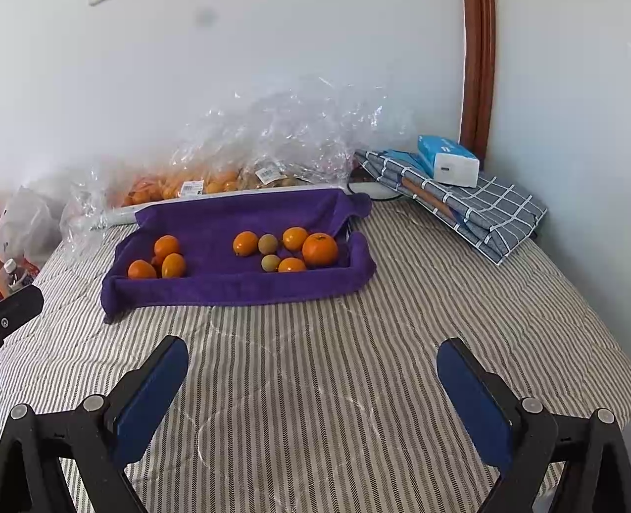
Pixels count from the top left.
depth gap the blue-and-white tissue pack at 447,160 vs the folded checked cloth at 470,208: 8.9 centimeters
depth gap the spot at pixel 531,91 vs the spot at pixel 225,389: 16.6 centimeters
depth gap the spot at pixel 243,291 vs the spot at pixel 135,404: 26.9 centimeters
